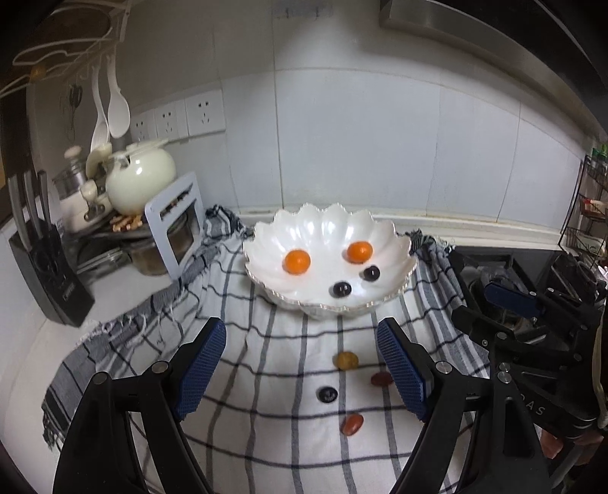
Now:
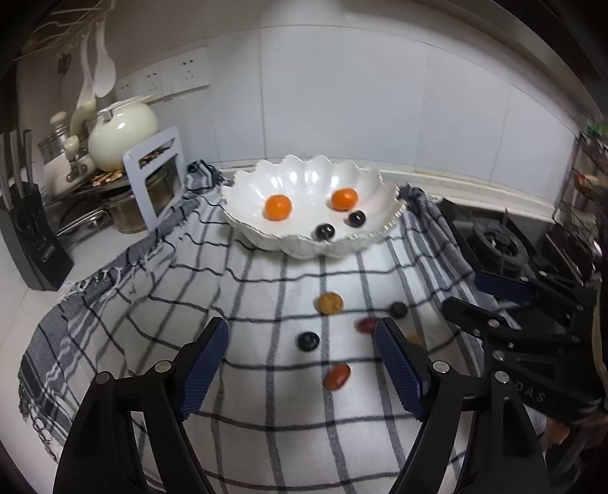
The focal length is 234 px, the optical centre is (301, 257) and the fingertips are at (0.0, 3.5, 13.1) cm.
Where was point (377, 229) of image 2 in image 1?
[390, 285]
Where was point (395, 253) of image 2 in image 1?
[406, 308]
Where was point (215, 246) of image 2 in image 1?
[238, 299]
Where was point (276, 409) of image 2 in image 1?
[300, 451]
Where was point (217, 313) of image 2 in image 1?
[246, 369]
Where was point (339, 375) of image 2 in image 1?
[354, 423]
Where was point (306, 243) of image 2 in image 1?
[325, 302]
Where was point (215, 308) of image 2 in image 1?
[244, 364]
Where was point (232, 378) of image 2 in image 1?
[262, 426]
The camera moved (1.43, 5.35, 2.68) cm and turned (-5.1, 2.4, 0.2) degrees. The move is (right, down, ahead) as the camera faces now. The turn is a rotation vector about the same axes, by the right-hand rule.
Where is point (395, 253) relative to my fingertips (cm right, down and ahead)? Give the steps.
In image 1: (406, 308)
Lens distortion: too large to triangulate
Estimated depth ≈ 31.9 cm
Right of the camera ≈ 13.7 cm
Down from the camera ≈ -0.6 cm
Offset = (right, down, depth) − fingertips = (13.7, -0.6, 31.9) − (0.0, 3.5, 13.1) = (13.7, -4.1, 18.8) cm
Between the fingers? no
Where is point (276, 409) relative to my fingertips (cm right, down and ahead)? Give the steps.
In image 1: (300, 451)
Lens distortion: too large to triangulate
Estimated depth ≈ 17.8 cm
Right of the camera ≈ -2.3 cm
Down from the camera ≈ 13.7 cm
Offset = (right, down, depth) − fingertips = (-2.3, 13.7, 17.8) − (0.0, 3.5, 13.1) = (-2.3, 10.2, 4.7) cm
Between the fingers? no
